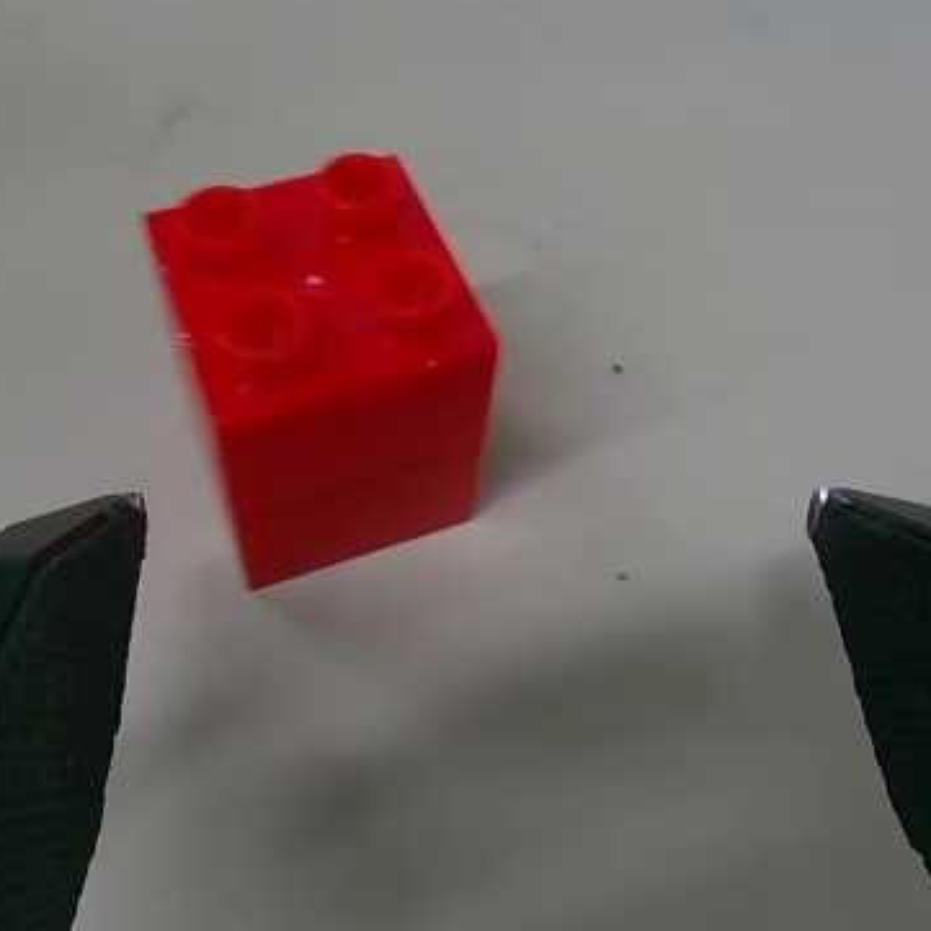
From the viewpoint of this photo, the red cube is 4 inches away.
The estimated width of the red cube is 1 inch.
